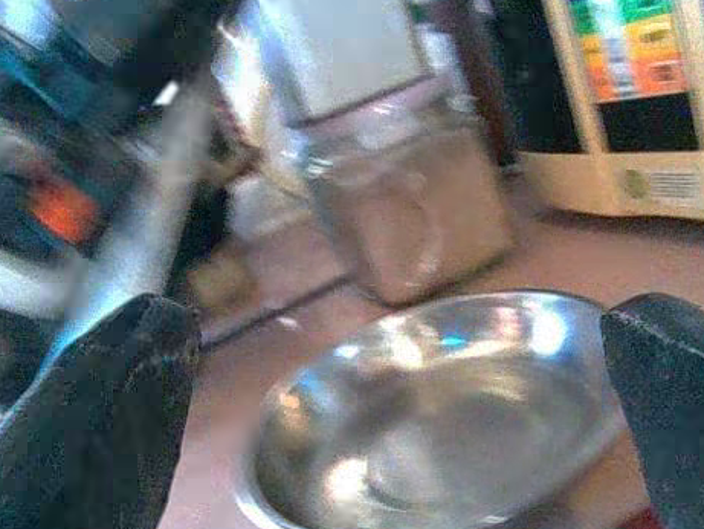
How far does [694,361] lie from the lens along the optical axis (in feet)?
0.24

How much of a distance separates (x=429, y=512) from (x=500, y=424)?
0.06 meters

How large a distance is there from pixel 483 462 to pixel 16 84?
0.22 meters

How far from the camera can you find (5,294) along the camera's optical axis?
14.2cm

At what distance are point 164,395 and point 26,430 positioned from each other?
0.02 metres

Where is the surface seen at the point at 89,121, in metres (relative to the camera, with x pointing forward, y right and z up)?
(0.146, -0.063, 0.034)

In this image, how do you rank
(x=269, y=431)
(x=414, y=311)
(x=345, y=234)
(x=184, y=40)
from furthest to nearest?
1. (x=345, y=234)
2. (x=414, y=311)
3. (x=269, y=431)
4. (x=184, y=40)

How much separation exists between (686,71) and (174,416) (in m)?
0.31

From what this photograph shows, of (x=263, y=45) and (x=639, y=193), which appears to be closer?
(x=639, y=193)

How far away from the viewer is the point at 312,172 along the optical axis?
17.84 inches

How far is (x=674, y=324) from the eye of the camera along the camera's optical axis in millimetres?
81

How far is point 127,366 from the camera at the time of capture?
2.84 inches

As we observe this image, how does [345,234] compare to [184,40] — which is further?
[345,234]

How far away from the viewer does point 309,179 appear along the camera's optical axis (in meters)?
0.47

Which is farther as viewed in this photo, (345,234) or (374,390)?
(345,234)

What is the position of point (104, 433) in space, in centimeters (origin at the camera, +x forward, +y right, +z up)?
(6.5, -2.6, -1.8)

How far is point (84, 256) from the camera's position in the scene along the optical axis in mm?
152

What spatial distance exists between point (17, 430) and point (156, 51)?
11.1 cm

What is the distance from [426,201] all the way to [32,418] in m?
0.36

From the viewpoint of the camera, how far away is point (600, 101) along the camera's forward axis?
0.36 meters

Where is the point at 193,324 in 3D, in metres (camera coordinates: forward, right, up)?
(0.096, -0.025, -0.009)

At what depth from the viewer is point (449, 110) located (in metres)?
0.42

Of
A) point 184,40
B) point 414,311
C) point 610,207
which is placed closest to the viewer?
point 184,40
